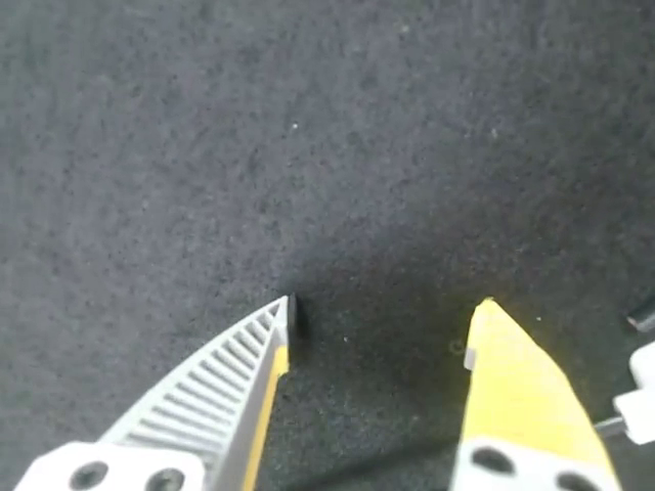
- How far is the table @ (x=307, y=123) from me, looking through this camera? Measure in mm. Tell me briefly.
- Around 109 mm.
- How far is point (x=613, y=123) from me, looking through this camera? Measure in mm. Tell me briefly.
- Around 105 mm.
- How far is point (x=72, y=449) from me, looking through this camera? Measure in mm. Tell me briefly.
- Around 73 mm.
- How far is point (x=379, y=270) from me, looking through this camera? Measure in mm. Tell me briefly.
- Around 115 mm.
